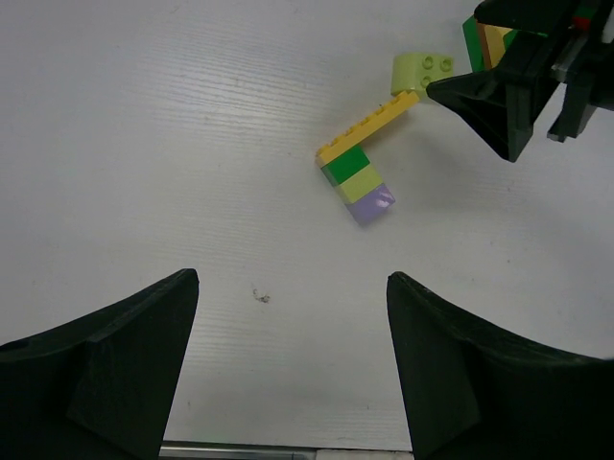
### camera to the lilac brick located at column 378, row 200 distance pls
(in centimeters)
30.5 cm.

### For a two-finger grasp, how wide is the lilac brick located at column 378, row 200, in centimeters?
Close to 2.0 cm.

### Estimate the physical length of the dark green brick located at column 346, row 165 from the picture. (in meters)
Around 0.035 m, longest side.

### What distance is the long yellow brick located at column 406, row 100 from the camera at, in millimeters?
Its depth is about 302 mm.

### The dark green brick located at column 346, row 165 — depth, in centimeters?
Around 30.0 cm.

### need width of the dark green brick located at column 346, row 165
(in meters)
Approximately 0.018 m.

